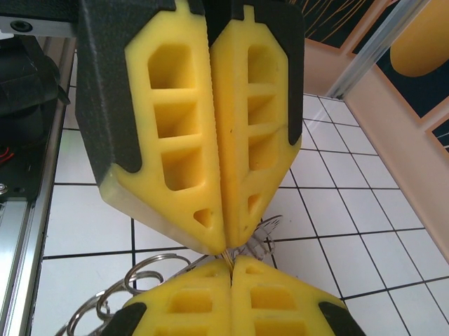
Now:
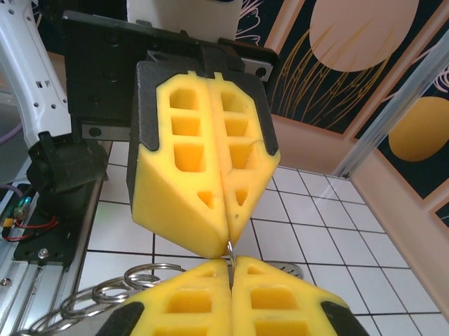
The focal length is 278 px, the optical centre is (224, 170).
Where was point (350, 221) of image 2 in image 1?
[343, 144]
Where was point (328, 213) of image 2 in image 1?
[321, 137]
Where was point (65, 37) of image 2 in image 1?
moved
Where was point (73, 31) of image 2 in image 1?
moved
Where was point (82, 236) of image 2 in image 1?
[46, 169]
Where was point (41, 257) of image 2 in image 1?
[0, 193]
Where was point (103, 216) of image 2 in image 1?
[70, 146]
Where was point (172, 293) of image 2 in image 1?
on the gripper
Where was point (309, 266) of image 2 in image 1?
[300, 190]
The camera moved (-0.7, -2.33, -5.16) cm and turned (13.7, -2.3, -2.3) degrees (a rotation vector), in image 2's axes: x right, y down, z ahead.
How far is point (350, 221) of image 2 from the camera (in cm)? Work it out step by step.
In image 1: (343, 144)
Lens distortion: small
With the camera's turn undone = (343, 144) rotated by (-13.7, 2.3, 2.3) degrees = (357, 216)
Shift in x = 357 − 350 = 7 px, too small to triangulate
Estimated depth ≈ 70.7 cm
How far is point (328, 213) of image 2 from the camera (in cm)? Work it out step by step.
In image 1: (321, 137)
Lens distortion: small
With the camera's turn undone = (321, 137) rotated by (-13.7, 2.3, 2.3) degrees = (334, 208)
Shift in x = 334 − 328 = 6 px, too small to triangulate
Estimated depth ≈ 69.7 cm
